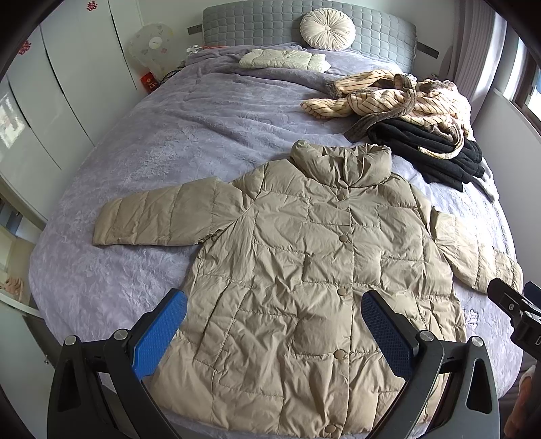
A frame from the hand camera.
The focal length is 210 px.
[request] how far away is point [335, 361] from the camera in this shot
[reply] The camera is separated from point [335, 361] by 288 millimeters.
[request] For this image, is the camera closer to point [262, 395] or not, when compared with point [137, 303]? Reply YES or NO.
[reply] YES
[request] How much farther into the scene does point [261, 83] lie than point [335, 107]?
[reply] Subtracting the depth of point [335, 107] from that of point [261, 83] gives 234 millimeters.
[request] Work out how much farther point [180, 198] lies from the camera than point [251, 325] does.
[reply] Point [180, 198] sits deeper in the scene than point [251, 325], by 138 millimeters.
